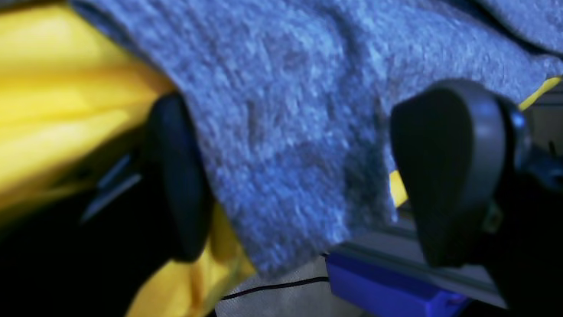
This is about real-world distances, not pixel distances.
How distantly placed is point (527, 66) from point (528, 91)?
0.048 feet

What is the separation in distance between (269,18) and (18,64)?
59 millimetres

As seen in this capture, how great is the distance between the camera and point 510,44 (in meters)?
0.208

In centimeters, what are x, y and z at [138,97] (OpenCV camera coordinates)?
(-3.3, -1.4, 10.0)

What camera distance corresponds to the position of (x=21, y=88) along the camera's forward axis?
89 millimetres

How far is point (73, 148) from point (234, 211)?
0.135 ft

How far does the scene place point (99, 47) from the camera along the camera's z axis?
9.4 centimetres

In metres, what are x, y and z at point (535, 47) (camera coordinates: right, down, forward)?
(0.152, -0.067, 0.230)

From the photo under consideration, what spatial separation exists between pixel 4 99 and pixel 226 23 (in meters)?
0.050

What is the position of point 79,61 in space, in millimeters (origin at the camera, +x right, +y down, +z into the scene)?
(-42, -21, 92)

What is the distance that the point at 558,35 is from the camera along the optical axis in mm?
244

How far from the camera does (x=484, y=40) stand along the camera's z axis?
7.26 inches

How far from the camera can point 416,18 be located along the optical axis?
15.4cm

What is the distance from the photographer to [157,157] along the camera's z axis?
8.6cm

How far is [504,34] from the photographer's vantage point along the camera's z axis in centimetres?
20.5

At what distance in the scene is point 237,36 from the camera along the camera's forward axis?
0.109 meters
